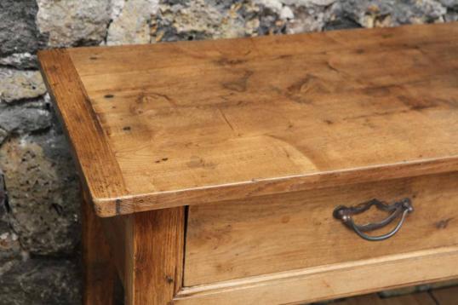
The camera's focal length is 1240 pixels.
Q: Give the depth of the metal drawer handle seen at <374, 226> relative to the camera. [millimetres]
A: 1996 millimetres
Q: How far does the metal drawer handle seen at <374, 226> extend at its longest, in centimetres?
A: 12.7 centimetres
